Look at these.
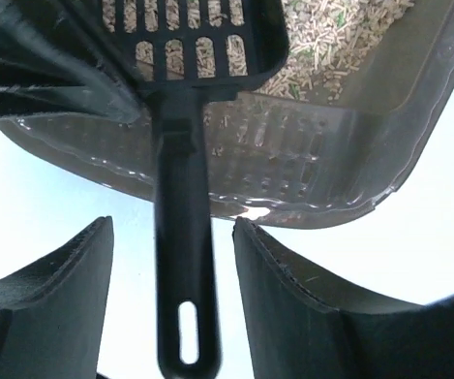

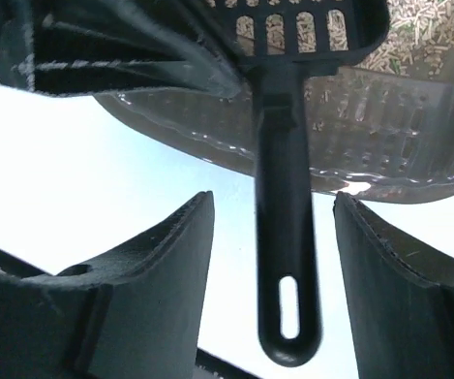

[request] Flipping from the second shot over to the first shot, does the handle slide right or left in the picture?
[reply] left
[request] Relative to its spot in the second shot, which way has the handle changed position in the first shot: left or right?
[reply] left
